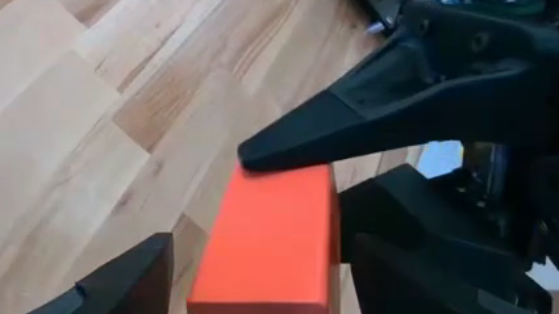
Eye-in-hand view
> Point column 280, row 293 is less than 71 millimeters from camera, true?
No
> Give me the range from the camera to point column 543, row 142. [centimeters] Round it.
Approx. 14 centimeters
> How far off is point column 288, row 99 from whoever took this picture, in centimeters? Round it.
Approx. 43 centimeters
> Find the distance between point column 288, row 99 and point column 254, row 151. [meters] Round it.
Approx. 0.31 meters
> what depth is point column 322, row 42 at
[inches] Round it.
Approx. 20 inches
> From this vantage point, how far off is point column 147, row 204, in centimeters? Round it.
Approx. 29 centimeters
